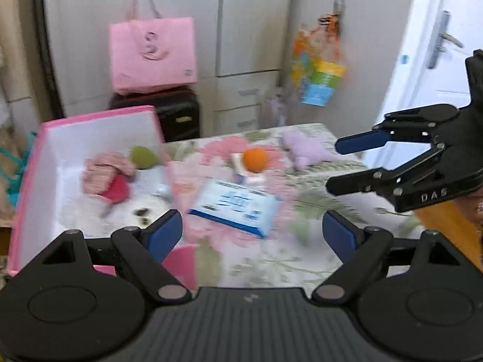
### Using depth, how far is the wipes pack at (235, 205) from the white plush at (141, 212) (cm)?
14.9cm

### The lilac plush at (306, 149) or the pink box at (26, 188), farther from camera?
the lilac plush

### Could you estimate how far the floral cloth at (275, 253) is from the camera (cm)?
36.1cm

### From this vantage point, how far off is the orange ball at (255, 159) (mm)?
452mm

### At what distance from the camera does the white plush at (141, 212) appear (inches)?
11.9in

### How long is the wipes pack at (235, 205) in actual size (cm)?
12.2cm

